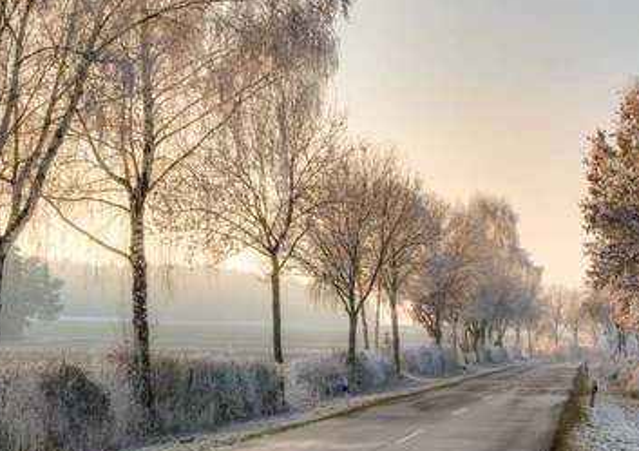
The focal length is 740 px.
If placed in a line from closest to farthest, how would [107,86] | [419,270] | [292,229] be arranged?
[107,86]
[292,229]
[419,270]

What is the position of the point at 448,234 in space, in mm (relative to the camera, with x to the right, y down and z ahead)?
(9512, 669, 54177)

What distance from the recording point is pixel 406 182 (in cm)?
4093

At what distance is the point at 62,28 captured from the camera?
45.0ft

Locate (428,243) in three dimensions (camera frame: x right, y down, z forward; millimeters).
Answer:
(6495, 1073, 43876)

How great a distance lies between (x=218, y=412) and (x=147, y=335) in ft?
11.4

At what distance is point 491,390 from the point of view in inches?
1364

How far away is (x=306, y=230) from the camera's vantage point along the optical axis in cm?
2934

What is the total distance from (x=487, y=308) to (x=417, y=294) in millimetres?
18272

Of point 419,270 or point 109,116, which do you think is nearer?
point 109,116

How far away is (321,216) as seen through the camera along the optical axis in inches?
1195

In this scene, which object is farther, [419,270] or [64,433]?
[419,270]

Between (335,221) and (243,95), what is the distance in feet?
58.7

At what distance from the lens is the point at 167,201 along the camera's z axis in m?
18.6

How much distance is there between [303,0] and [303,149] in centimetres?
1408

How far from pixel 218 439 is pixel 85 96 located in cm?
798

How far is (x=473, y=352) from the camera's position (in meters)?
74.3

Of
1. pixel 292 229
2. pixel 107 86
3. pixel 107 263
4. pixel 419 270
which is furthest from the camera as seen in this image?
pixel 419 270

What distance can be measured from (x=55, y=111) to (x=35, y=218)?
2444 mm

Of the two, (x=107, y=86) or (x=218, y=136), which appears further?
(x=218, y=136)

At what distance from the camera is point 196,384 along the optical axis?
2022 cm

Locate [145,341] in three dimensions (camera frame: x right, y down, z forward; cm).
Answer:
(-409, 272, 1844)

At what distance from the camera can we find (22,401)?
14.5 meters
